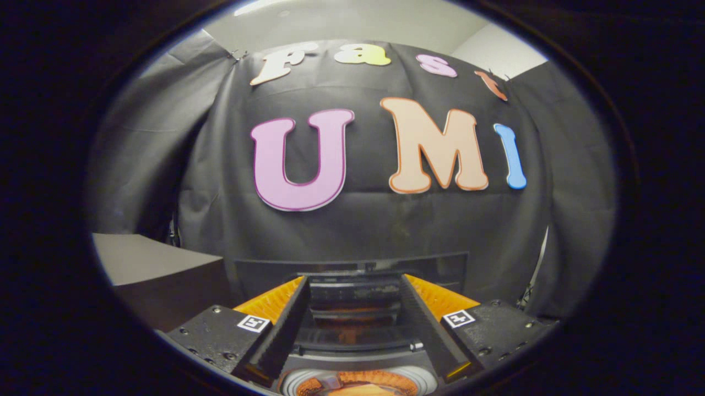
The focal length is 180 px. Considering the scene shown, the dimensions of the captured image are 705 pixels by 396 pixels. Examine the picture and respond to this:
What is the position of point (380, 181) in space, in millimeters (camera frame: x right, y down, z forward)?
(60, -69, 436)

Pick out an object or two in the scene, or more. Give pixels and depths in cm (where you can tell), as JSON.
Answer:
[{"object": "grey tabletop", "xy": [148, 256]}, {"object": "dark washing machine", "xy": [352, 263]}, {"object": "black cloth wall", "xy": [352, 220], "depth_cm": 44.2}]

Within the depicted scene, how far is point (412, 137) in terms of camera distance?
42.3 cm

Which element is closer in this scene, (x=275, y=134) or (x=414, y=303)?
(x=414, y=303)

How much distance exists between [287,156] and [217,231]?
0.36 meters

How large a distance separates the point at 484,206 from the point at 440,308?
1.638 feet

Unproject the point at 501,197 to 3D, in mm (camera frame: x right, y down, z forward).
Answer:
(475, -29, 449)

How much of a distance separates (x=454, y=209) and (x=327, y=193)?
34.0 cm

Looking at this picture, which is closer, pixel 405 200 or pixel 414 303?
pixel 414 303

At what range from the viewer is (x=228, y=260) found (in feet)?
1.49

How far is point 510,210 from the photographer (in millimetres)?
453

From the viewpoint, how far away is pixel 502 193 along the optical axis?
0.45m

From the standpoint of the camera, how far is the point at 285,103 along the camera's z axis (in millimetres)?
442

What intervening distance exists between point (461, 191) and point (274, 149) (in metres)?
0.54

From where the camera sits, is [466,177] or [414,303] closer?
[414,303]

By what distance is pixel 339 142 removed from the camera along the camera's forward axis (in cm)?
43.4

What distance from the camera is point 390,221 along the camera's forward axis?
44.0 centimetres

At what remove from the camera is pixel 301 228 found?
44.9 cm
